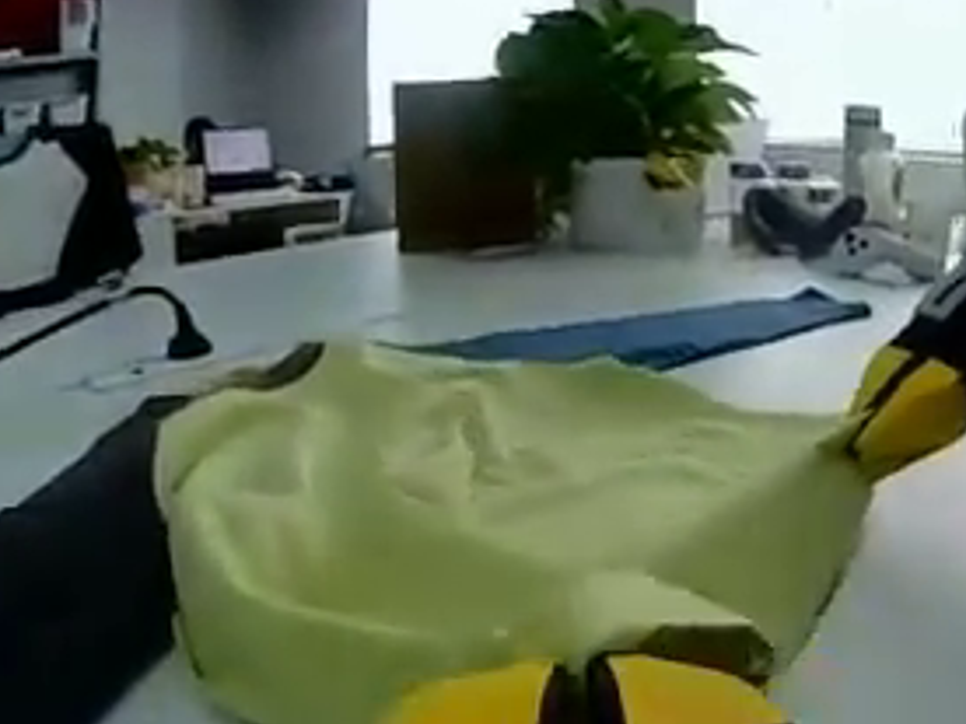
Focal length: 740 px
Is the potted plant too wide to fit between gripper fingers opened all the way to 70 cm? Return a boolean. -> false
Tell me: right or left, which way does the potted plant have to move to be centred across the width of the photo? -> left
